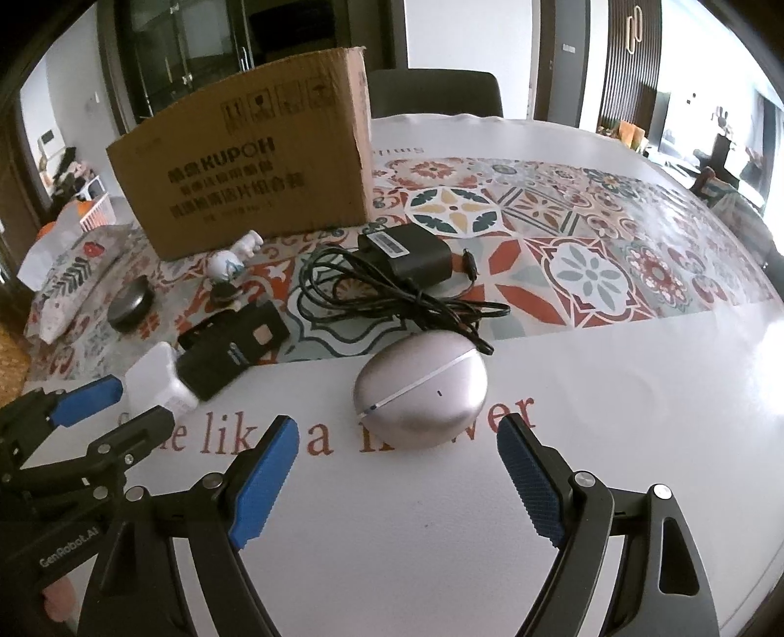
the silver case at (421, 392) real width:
60 millimetres
